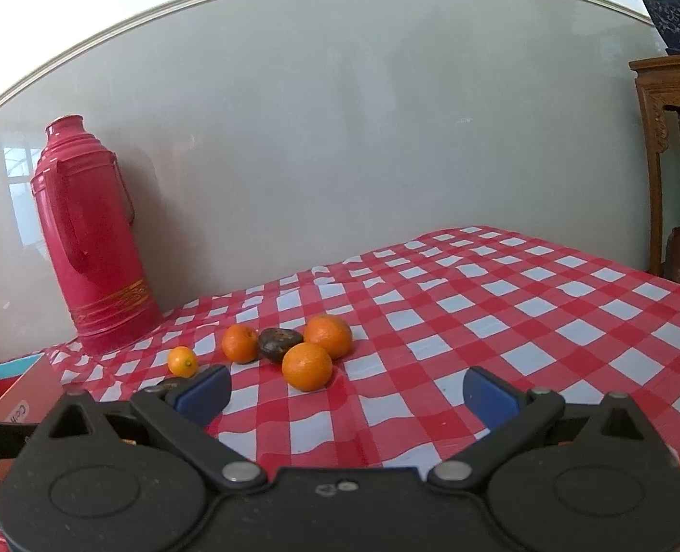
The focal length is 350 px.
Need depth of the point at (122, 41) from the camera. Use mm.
around 467 mm
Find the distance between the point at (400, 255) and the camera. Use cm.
around 56.9 cm
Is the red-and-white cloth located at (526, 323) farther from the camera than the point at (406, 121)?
no
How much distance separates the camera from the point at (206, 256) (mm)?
around 592 mm
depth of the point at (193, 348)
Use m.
around 0.401 m
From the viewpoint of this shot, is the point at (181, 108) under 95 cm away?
yes
